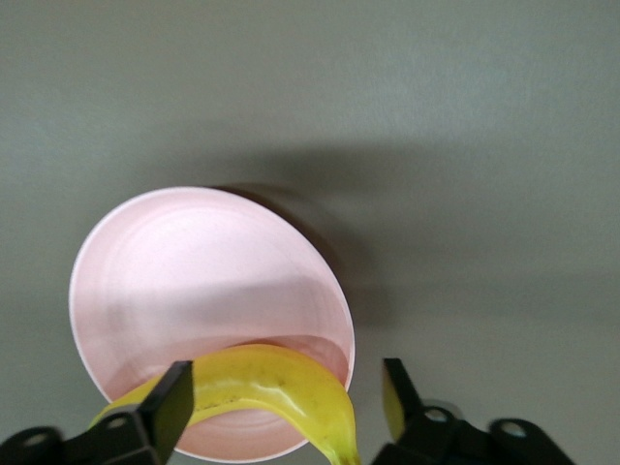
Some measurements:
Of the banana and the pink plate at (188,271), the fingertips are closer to the banana.
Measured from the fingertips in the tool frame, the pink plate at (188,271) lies 7.4 cm to the left, 2.3 cm up and 9.9 cm forward.
